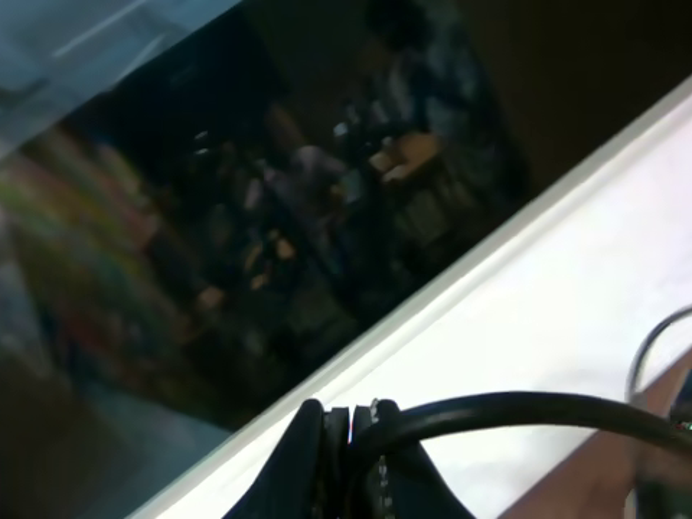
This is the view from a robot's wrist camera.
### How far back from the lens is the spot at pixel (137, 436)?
25.6 inches

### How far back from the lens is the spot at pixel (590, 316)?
27.9 inches

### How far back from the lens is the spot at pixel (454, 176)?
27.9 inches

